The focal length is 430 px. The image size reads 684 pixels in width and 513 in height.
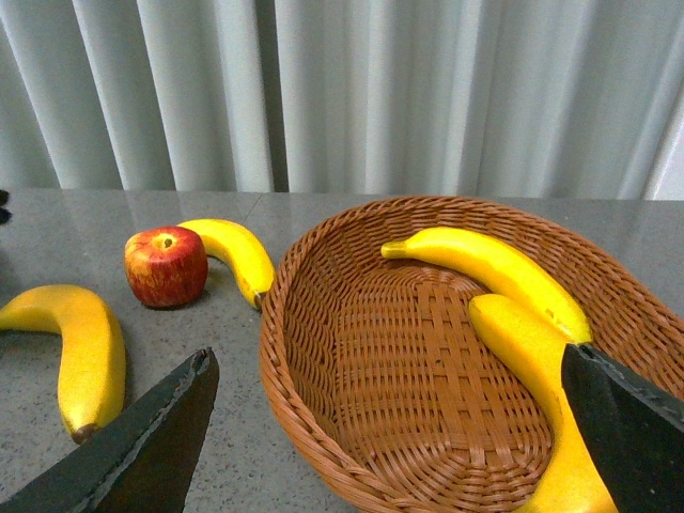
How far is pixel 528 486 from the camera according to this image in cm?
22.7

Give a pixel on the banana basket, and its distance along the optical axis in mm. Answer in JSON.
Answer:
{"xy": [280, 322], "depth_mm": 264}

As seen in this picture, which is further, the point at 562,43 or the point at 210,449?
the point at 562,43

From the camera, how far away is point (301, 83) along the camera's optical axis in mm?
568

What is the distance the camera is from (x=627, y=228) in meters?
0.538

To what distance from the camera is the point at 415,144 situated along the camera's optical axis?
63.4 cm

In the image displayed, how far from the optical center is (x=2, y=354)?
0.331 meters

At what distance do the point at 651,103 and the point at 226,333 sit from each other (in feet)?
2.059

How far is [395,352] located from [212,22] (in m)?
0.503

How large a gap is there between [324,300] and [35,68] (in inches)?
20.73

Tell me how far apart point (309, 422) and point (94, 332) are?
0.637 ft

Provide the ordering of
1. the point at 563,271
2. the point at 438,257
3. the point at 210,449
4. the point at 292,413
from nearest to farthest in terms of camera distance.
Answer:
the point at 292,413
the point at 210,449
the point at 563,271
the point at 438,257

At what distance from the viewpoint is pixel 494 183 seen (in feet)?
2.147

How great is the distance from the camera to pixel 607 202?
618mm

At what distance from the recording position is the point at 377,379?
29.4 cm

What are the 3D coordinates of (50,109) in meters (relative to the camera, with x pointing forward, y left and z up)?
(0.592, 0.410, 0.214)

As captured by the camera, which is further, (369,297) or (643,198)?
(643,198)

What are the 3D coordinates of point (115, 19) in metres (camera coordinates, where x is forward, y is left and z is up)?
(0.549, 0.295, 0.315)
